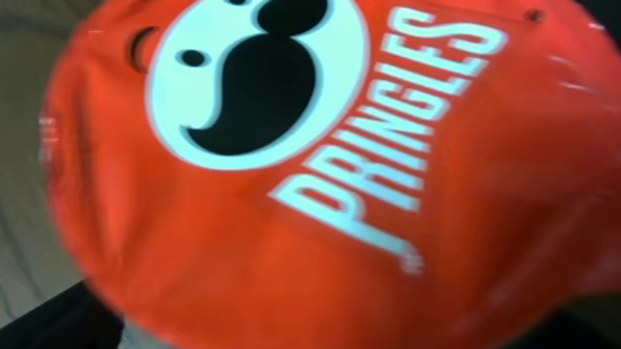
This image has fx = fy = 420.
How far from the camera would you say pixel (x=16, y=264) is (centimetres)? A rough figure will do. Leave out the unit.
14
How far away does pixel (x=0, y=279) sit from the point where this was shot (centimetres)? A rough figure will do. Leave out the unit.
14
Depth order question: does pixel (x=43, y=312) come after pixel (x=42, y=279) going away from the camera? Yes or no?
no
